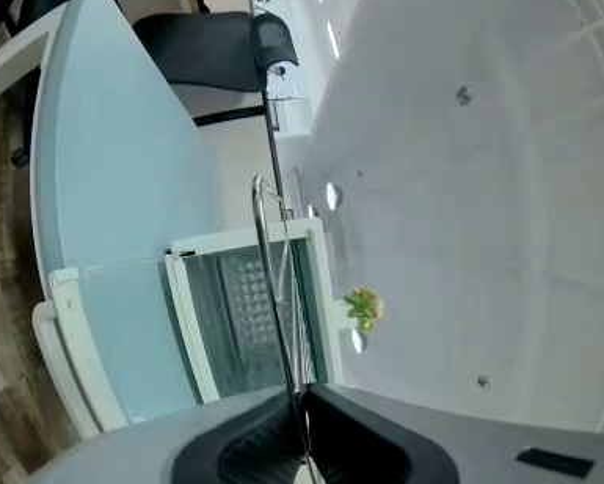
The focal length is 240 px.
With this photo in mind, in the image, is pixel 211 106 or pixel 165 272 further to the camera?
pixel 211 106

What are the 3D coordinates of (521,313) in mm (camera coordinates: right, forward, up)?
(2563, 2082, -769)

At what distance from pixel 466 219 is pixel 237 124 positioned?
3120 millimetres

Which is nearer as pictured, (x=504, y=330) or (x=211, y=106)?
(x=211, y=106)

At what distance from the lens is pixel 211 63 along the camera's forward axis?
29.85 inches

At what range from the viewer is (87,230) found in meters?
0.198

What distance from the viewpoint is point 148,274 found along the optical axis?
0.309 meters

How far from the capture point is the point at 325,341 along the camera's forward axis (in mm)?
380

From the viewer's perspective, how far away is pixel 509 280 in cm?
225.7

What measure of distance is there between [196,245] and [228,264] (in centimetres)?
25.2

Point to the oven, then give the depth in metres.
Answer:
(250, 324), 0.609 metres

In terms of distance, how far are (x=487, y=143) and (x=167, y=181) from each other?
3266 mm

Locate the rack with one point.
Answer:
[276,283]

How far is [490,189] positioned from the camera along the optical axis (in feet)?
7.884

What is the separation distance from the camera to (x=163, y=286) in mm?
345

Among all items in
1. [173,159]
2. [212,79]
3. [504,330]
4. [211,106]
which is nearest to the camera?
[173,159]

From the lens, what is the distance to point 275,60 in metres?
0.808

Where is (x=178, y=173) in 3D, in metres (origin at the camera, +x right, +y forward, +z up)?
(-0.276, 0.492, 0.157)

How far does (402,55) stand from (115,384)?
12.052ft
